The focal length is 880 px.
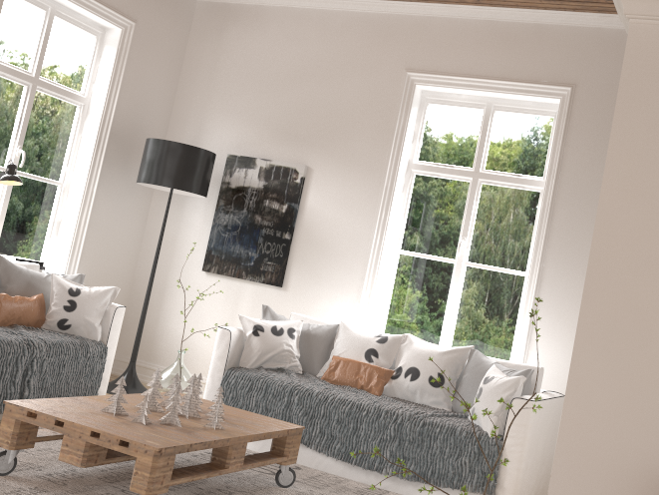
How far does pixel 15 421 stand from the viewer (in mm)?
3694

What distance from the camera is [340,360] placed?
5.32 metres

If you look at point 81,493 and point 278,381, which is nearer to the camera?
point 81,493

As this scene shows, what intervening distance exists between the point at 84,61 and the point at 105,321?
212cm

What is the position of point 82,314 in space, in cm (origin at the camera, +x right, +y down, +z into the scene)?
(-143, 39, 530)

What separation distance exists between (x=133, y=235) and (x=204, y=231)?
58cm

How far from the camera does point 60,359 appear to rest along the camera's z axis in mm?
5024

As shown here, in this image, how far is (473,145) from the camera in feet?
20.4

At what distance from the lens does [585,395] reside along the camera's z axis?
226 cm

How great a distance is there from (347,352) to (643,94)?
11.0 feet

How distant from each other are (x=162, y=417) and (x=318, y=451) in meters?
1.25

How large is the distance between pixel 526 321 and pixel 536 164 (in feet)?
3.63

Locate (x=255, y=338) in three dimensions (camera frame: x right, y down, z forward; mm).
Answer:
(-437, 543, 5381)

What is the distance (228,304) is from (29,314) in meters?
1.77

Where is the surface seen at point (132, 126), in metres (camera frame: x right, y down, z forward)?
(-1.48, -0.91, 6.73)

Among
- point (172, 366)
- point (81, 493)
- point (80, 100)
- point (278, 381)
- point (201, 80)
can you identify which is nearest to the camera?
point (81, 493)

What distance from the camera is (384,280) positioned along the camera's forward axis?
6.34 meters

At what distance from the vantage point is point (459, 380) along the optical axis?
526 cm

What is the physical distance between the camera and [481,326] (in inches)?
237

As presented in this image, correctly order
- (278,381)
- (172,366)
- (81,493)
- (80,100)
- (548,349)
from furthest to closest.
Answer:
(80,100) > (172,366) > (548,349) > (278,381) > (81,493)

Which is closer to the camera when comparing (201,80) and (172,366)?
(172,366)

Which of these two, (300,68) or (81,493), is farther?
(300,68)

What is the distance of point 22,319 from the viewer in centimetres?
514
